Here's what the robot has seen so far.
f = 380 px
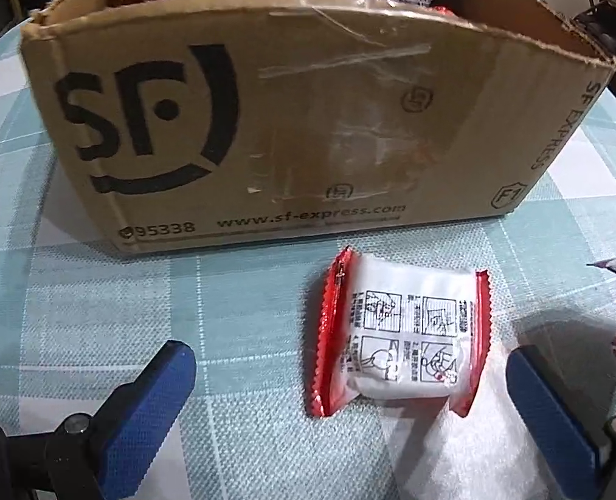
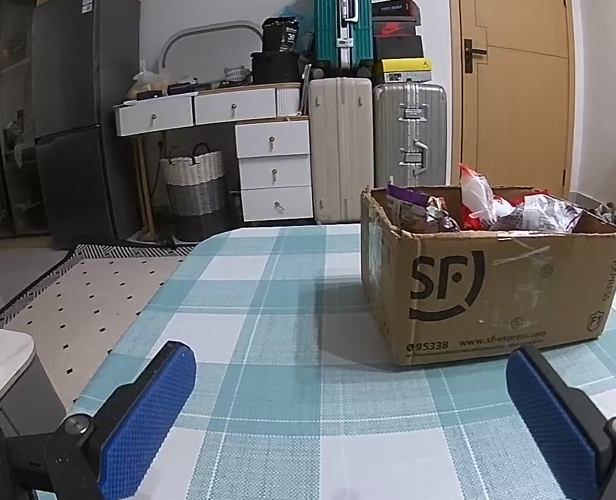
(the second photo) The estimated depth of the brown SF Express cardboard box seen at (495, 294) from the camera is 245 millimeters.
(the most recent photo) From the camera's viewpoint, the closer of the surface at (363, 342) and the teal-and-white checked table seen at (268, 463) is the teal-and-white checked table seen at (268, 463).
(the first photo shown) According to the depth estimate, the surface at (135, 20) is 70 millimeters from the camera.
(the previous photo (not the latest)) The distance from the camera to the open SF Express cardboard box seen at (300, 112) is 104 millimeters.
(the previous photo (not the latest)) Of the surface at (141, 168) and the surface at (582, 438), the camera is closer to the surface at (582, 438).
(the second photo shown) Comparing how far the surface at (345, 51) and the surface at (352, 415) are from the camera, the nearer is the surface at (352, 415).
